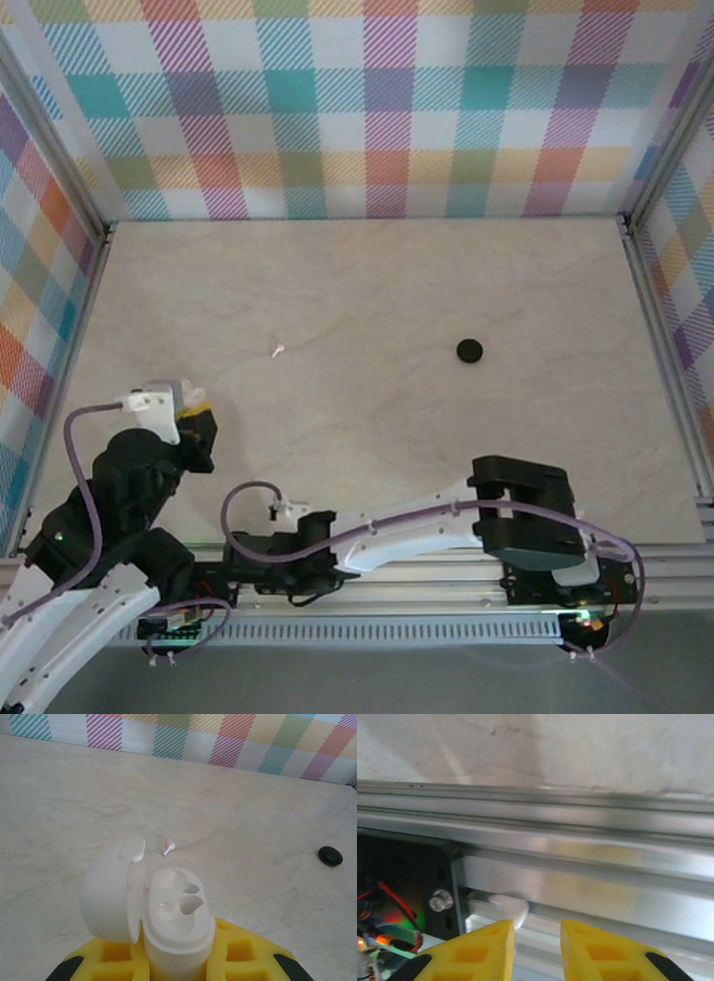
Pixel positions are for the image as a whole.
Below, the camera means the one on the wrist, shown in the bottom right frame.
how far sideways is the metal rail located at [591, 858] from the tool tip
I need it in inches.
That's 1.0 inches right.
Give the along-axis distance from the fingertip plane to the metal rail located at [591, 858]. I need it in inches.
0.8 inches from the fingertips.
